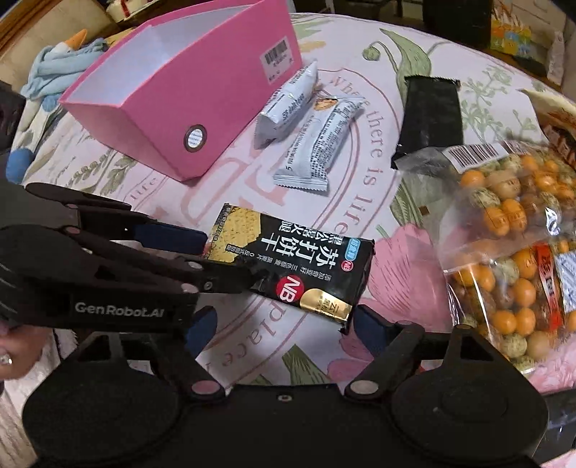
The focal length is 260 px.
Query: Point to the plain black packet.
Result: (431, 115)
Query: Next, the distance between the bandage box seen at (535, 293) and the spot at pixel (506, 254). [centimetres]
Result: not in this picture
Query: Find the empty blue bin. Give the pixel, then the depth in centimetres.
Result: no empty blue bin visible
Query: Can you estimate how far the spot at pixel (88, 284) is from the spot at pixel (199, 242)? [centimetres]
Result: 13.1 centimetres
